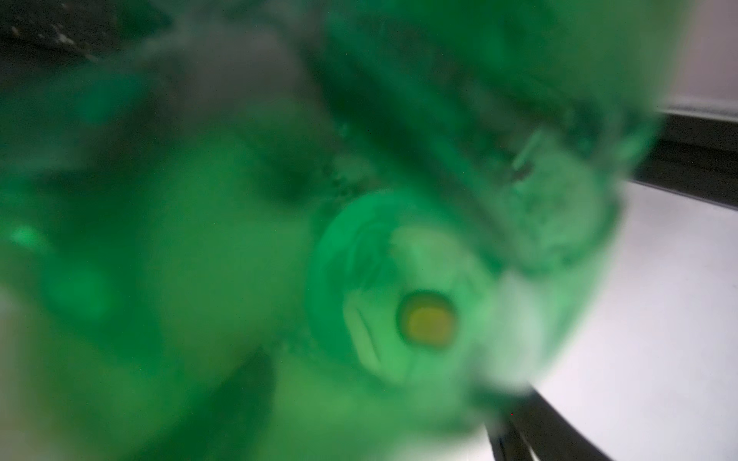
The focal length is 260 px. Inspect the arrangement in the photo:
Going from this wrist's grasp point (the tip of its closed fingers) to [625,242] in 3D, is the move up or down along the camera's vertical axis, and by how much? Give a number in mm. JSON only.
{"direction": "up", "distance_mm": 38}

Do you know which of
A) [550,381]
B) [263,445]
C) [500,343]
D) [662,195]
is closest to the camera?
[263,445]

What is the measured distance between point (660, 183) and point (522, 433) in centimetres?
13.5

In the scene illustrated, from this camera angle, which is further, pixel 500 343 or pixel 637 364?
pixel 637 364

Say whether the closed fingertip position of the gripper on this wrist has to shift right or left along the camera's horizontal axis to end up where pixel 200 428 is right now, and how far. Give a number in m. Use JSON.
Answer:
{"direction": "left", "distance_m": 0.040}

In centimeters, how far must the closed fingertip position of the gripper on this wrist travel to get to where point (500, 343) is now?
6.4

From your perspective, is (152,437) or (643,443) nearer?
(152,437)

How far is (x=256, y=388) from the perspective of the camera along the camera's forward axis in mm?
83

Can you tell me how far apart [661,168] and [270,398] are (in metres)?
0.193

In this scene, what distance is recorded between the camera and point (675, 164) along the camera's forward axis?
0.120 m

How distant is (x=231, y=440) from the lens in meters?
0.078

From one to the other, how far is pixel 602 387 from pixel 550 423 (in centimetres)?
16.5

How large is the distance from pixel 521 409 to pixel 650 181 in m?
0.132

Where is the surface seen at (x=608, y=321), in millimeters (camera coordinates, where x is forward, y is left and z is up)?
(165, -151, -62)

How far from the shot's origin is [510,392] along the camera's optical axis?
7.4 centimetres

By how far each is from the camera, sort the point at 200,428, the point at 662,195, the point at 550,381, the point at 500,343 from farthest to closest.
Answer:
the point at 550,381, the point at 662,195, the point at 500,343, the point at 200,428

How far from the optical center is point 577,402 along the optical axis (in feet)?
0.594

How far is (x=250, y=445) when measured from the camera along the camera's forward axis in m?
0.078

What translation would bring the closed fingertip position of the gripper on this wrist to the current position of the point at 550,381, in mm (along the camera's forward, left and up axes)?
(96, -131, -61)

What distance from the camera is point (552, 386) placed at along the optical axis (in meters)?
0.191

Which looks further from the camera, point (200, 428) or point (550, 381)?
point (550, 381)

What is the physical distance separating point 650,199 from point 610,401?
0.124 meters

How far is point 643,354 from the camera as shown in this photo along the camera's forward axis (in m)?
0.155

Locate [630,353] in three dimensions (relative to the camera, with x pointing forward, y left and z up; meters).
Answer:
(0.160, -0.159, -0.078)

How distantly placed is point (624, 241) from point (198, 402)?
8.80 inches

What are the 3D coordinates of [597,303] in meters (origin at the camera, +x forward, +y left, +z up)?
(0.168, -0.146, -0.051)

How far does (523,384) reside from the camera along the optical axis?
18.1cm
